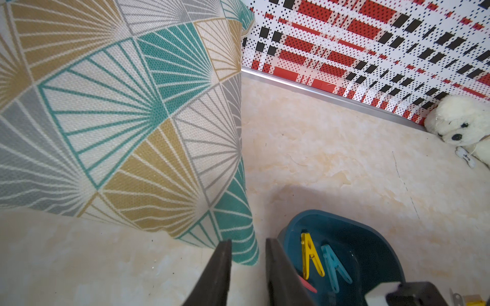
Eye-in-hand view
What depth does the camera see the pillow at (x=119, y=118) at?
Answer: 4.9 inches.
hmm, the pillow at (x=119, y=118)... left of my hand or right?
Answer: Left.
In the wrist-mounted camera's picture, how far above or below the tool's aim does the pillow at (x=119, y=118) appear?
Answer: Up by 2.0 inches.
